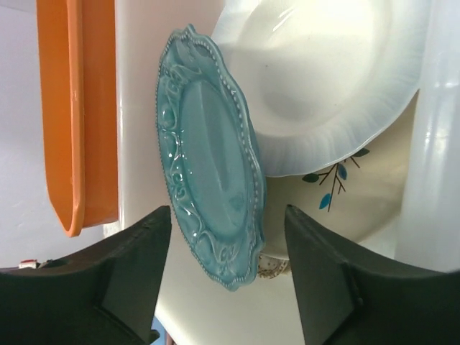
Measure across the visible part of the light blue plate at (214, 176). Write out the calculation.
True span ≈ 18.4 cm
Edge pixels: (180, 30), (240, 285)
Apparent span = √((240 - 180)² + (285 - 30)²) = 262 px
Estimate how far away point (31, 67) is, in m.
0.718
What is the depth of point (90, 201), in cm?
33.2
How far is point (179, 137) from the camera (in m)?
0.289
